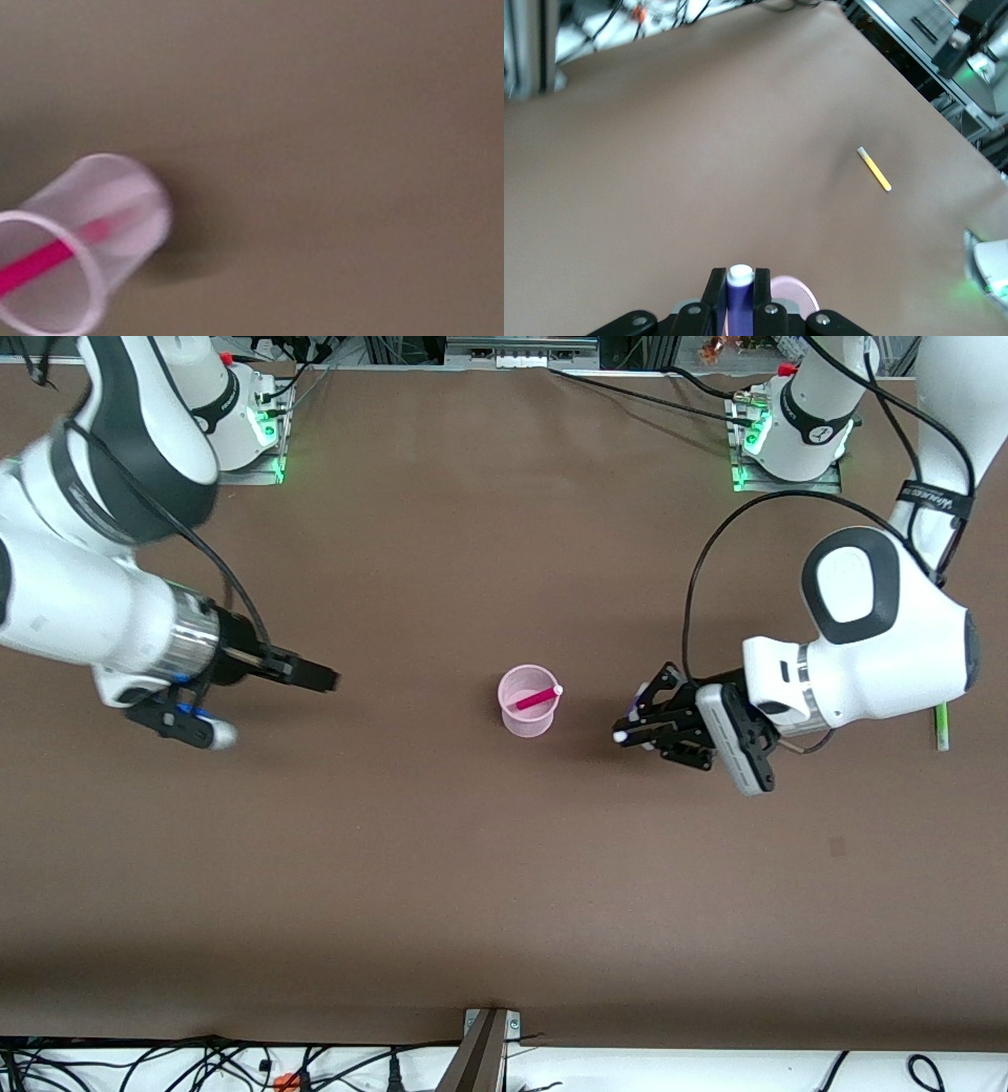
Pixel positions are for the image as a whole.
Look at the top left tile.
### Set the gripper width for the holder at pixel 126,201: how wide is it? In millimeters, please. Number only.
78

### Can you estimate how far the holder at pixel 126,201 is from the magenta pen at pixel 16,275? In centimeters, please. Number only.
8.0

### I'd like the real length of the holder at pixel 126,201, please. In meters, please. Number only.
0.130

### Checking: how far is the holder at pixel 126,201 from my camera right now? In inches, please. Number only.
19.5

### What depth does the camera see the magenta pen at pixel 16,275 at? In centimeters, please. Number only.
46.8

